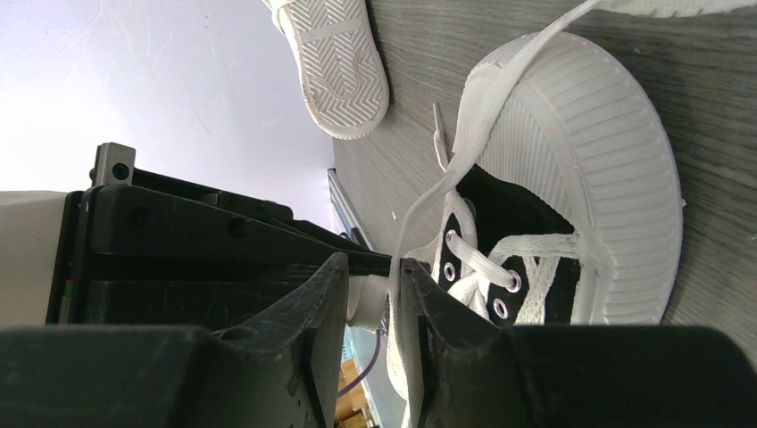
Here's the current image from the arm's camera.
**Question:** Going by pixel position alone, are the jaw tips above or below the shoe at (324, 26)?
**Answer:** below

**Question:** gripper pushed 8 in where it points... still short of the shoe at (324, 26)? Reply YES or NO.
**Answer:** YES

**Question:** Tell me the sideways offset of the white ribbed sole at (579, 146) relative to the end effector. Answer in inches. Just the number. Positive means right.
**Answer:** 2.4

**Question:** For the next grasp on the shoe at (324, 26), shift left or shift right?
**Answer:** left

